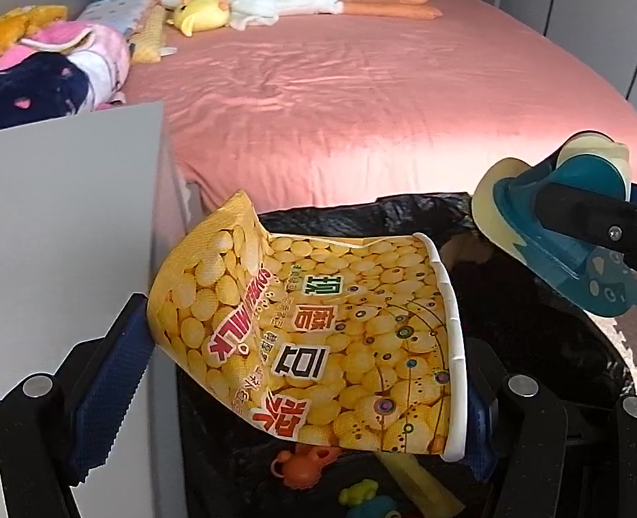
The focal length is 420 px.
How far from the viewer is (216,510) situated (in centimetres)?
22.5

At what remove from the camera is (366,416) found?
8.1 centimetres

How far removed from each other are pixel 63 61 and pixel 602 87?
159.0cm

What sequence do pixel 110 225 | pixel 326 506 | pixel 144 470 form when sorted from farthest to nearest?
1. pixel 326 506
2. pixel 110 225
3. pixel 144 470

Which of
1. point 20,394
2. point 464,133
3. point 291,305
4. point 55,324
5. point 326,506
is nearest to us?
point 20,394

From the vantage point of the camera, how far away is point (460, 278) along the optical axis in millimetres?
491

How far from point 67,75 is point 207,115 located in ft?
1.364

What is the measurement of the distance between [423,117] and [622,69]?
157.4 centimetres

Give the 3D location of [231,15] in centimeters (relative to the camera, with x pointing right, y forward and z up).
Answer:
(-30.1, 129.2, 86.1)

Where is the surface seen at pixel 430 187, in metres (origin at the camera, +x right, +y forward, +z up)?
(0.260, 0.934, 0.160)

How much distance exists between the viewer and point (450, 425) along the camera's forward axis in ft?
0.249

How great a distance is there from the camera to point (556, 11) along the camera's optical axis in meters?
1.865

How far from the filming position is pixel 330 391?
8.6 cm

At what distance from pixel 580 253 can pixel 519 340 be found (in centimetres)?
27.3

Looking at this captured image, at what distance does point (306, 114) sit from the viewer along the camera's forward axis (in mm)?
911

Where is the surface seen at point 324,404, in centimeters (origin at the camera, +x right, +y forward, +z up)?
(0.2, 8.4, -3.0)

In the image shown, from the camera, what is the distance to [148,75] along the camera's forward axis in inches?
39.76

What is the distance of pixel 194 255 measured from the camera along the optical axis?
0.325 ft

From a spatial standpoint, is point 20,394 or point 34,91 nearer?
point 20,394

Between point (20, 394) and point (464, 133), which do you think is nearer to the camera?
point (20, 394)

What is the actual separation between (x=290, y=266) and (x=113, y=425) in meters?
0.074

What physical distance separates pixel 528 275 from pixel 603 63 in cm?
212.0

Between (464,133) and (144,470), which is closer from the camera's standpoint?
(144,470)
